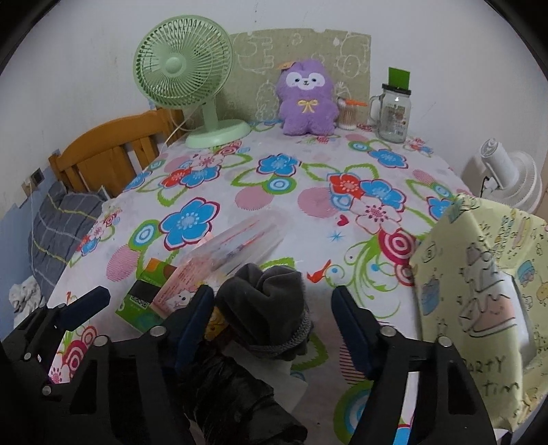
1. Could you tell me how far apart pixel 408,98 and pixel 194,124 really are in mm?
About 608 mm, straight-line.
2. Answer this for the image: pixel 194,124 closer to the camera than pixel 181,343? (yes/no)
No
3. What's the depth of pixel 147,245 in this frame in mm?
Looks like 238 mm.
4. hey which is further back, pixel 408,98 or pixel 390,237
The farther one is pixel 408,98.
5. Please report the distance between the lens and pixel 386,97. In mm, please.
It's about 349 mm away.
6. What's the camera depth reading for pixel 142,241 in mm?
Approximately 244 mm.
